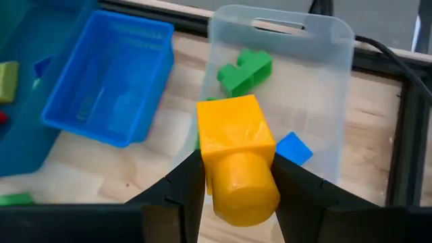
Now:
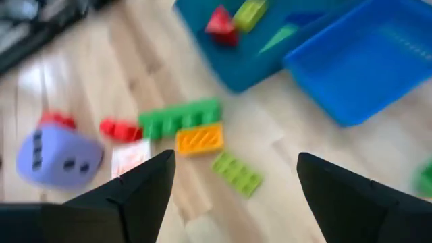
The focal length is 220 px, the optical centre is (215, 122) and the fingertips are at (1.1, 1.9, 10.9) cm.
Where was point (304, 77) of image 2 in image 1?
[72, 127]
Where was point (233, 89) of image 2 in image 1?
[30, 172]
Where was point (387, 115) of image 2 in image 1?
[167, 109]
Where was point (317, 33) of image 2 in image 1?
[61, 77]
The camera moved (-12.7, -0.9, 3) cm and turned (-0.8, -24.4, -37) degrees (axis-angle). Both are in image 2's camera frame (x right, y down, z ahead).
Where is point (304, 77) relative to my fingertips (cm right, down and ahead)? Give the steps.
Match in image 1: (72, 127)
Lens distortion: small
Corrected for the turn = (72, 127) rotated by (0.8, 24.4, 37) degrees = (198, 76)
Parallax in x = 198 − 304 = -106 px
Pixels from centre = 198 − 215 = -17 px
Depth = (focal length × move right − pixels from centre × move ahead) / parallax = (220 × (-12.7) − (-17) × 3) / (-106) = (-2794 − (-51)) / (-106) = -2743 / (-106) = 25.9 cm
Right of the camera = (x − centre x) × depth / focal length = (304 − 215) × 25.9 / 220 = 10.5 cm
Down from the camera = (y − centre y) × depth / focal length = (77 − 122) × 25.9 / 220 = -5.3 cm
Offset = (right, down, depth) − fingertips = (10.5, -5.3, 25.9) − (1.1, 1.9, 10.9) = (9.4, -7.2, 15.0) cm
Between the fingers? no
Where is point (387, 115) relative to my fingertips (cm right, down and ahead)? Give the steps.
Match in image 1: (167, 109)
Lens distortion: small
Corrected for the turn = (167, 109) rotated by (0.8, 24.4, 37) degrees = (274, 109)
Parallax in x = 274 − 387 = -113 px
Pixels from centre = 274 − 215 = 59 px
Depth = (focal length × move right − pixels from centre × move ahead) / parallax = (220 × (-12.7) − 59 × 3) / (-113) = (-2794 − 177) / (-113) = -2971 / (-113) = 26.3 cm
Right of the camera ≈ 20.8 cm
Down from the camera ≈ -0.9 cm
Offset = (right, down, depth) − fingertips = (20.8, -0.9, 26.3) − (1.1, 1.9, 10.9) = (19.7, -2.8, 15.4) cm
Between the fingers? no
